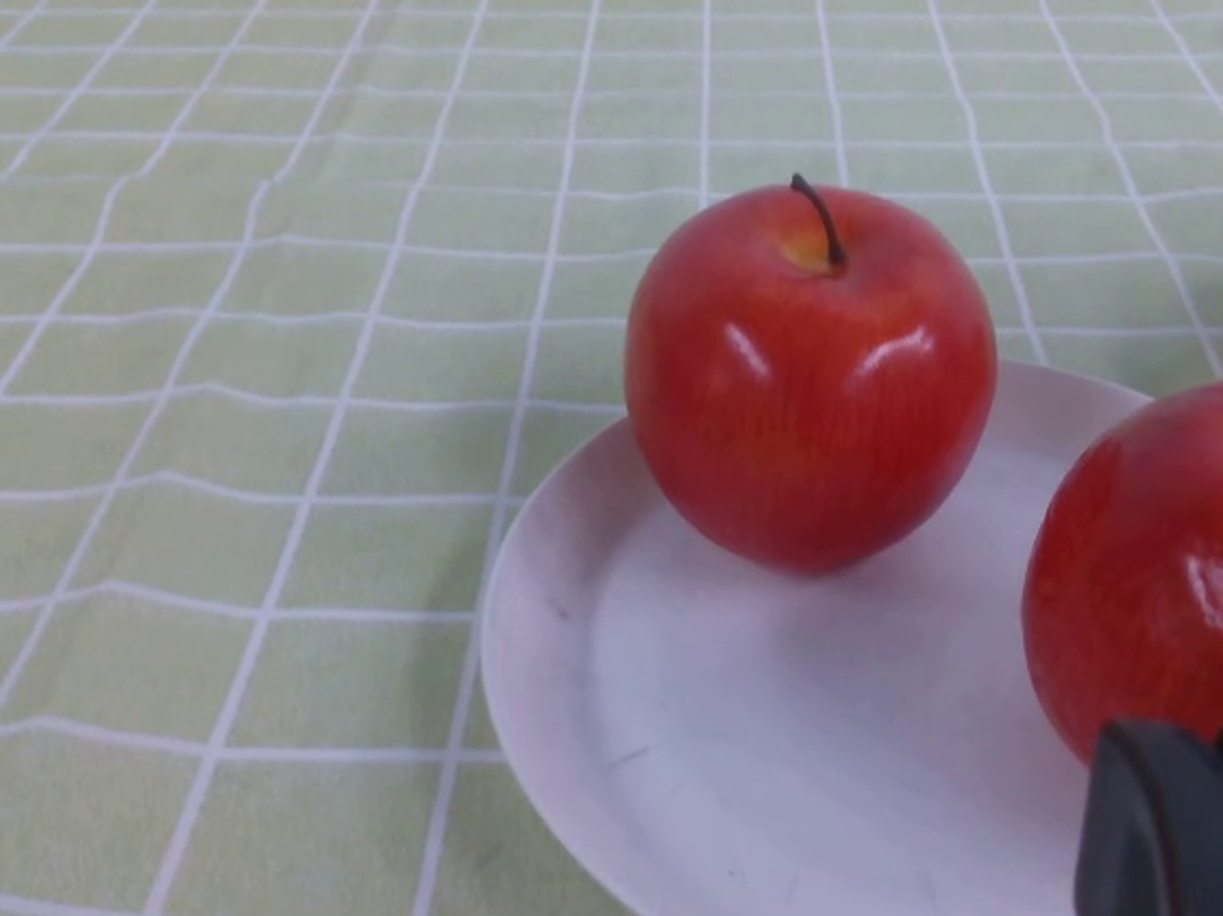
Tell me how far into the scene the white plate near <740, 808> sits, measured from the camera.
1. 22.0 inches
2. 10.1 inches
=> 2
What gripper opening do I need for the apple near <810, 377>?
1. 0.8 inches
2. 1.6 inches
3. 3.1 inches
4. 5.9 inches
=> 3
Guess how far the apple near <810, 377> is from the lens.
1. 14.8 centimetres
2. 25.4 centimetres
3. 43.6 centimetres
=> 2
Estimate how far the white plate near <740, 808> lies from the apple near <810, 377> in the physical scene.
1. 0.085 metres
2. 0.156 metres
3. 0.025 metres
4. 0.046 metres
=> 1
